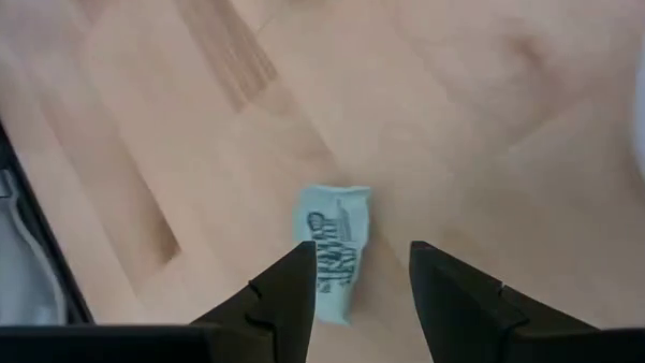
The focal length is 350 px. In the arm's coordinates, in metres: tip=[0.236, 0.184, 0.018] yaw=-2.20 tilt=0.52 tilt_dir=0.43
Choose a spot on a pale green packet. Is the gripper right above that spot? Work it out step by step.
Pale green packet: pixel (332, 211)
Where the gripper would land: (387, 236)
Error right in the picture ≈ -0.019 m
Error up in the picture ≈ 0.009 m
Picture right, in the arm's axes = (cos(yaw), sin(yaw)) = (cos(-2.20), sin(-2.20)) = (-0.589, -0.808)
Picture up, in the arm's axes = (-sin(yaw), cos(yaw)) = (0.808, -0.589)
Move = error right × picture right + error up × picture up = -0.019 × (-0.589, -0.808) + 0.009 × (0.808, -0.589) = (0.018, 0.010) m
New position = tip + move = (0.236, 0.184) + (0.018, 0.010) = (0.254, 0.194) m
Distance to move = √(0.018² + 0.010²) = 0.021 m
Lined up (within 0.02 m)? 0.021 ≥ 0.02, so no
